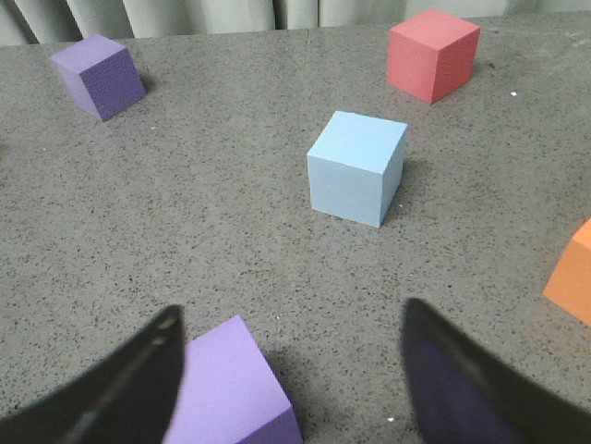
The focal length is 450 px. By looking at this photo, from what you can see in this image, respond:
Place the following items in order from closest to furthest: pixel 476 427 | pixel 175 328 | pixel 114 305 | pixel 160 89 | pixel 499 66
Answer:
pixel 476 427, pixel 175 328, pixel 114 305, pixel 499 66, pixel 160 89

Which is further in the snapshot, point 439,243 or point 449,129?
point 449,129

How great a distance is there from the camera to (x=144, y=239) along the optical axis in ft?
1.249

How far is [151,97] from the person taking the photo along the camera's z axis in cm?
52.2

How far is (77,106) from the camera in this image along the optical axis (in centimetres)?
52.5

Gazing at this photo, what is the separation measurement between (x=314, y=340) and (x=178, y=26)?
0.506m

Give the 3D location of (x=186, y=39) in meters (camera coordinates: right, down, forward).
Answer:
(-0.141, -0.227, 0.605)

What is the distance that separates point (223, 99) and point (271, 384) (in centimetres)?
35.4

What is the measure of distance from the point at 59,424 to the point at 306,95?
45.8 cm

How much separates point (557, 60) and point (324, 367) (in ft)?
1.375

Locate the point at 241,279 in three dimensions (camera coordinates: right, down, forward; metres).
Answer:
(-0.039, 0.052, 0.345)

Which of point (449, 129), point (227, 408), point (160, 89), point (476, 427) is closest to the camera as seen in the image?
point (476, 427)

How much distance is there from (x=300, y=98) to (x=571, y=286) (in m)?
0.313

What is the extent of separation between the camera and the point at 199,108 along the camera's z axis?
1.633ft

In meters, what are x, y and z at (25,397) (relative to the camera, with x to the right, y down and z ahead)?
(-0.175, 0.122, 0.301)

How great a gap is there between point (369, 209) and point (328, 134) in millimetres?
67

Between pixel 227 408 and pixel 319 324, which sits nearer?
pixel 227 408

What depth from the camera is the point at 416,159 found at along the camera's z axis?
1.351 feet

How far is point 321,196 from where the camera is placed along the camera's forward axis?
369 millimetres

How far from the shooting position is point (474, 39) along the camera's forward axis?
17.39 inches

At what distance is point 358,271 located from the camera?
339 mm

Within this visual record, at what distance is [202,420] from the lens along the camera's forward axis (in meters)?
0.221

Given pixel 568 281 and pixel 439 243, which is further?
pixel 439 243
